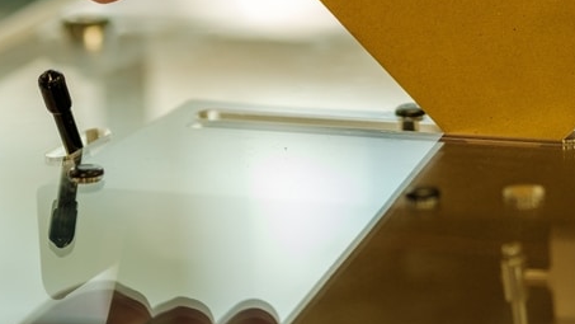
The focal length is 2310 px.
distance from pixel (453, 33) to the black lever at pixel (60, 109) is roughly 0.135 m
The distance from pixel (447, 201) to pixel (555, 145) is 0.066 m.
Measured from the camera, pixel (453, 33) is 0.777 m away.
The depth of the black lever is 0.779 m.
The z-distance from the camera to pixel (555, 145) is 0.776 m.
Pixel (447, 201) has a depth from the camera of 0.723 m.
